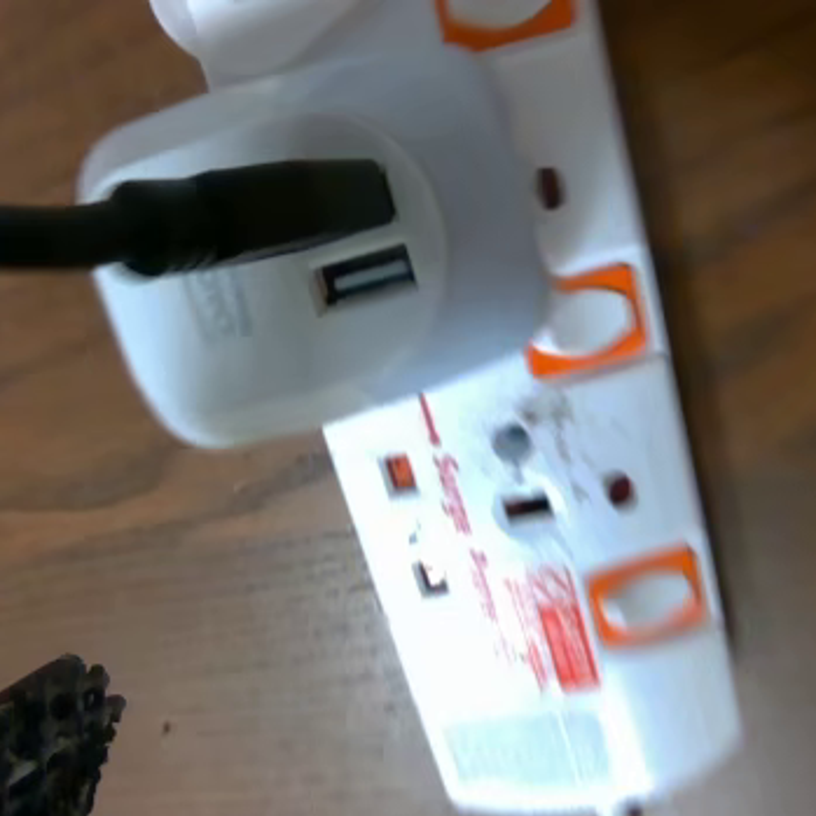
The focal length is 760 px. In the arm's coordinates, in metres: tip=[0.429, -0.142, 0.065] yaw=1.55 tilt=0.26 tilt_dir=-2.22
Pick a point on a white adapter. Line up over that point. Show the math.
White adapter: at (279, 342)
Going straight down, the gripper lands at: (510, 529)
Offset right in the picture ≈ -0.028 m
Offset up in the picture ≈ 0.040 m
Picture right, in the arm's axes = (cos(yaw), sin(yaw)) = (cos(1.55), sin(1.55)) = (0.021, 1.000)
Picture up, in the arm's axes = (-sin(yaw), cos(yaw)) = (-1.000, 0.021)
Move = offset right × picture right + offset up × picture up = -0.028 × (0.021, 1.000) + 0.040 × (-1.000, 0.021) = (-0.041, -0.027) m
Target = tip + move = (0.429, -0.142) + (-0.041, -0.027) = (0.388, -0.169) m
Distance to move = √((-0.041)² + (-0.027)²) = 0.049 m
Lined up before the move (within 0.02 m)? 0.049 ≥ 0.02, so no
